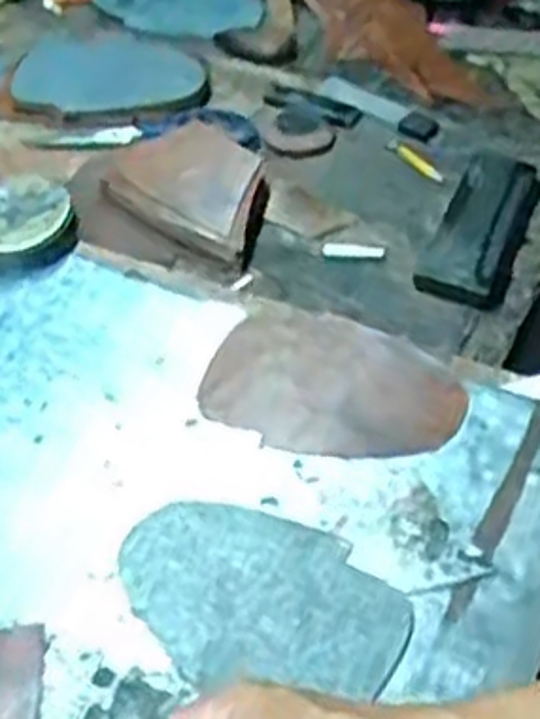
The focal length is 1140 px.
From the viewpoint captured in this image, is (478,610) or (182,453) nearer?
(478,610)

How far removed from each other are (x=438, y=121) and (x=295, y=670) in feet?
1.59

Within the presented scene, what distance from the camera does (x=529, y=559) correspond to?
1.892 feet

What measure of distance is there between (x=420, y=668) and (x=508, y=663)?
4.2cm

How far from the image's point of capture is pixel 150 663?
22.59 inches

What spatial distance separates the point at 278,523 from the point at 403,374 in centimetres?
11.7

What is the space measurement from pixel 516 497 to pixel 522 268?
219mm

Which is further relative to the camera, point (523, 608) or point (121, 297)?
point (121, 297)

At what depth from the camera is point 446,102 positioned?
3.030ft

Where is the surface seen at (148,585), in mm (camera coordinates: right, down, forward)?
(-60, 111, 598)

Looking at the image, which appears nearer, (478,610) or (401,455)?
(478,610)

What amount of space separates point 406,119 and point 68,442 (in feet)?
1.25

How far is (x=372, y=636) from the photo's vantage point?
56.2 cm

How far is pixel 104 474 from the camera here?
655 millimetres

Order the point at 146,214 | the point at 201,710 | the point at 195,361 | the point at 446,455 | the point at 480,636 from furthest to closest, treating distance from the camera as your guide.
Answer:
the point at 146,214, the point at 195,361, the point at 446,455, the point at 480,636, the point at 201,710

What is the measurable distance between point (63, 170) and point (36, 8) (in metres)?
0.26

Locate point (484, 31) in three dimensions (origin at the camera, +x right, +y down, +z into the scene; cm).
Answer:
(19.2, -29.4, 98.5)

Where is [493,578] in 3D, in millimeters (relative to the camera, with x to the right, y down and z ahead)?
(111, 107, 575)

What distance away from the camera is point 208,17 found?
1009 millimetres

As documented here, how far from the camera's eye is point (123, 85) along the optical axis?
3.097 ft

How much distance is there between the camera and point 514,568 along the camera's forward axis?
1.890 ft

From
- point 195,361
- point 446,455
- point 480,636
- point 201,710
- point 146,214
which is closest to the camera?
point 201,710

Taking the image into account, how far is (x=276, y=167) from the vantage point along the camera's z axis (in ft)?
2.81
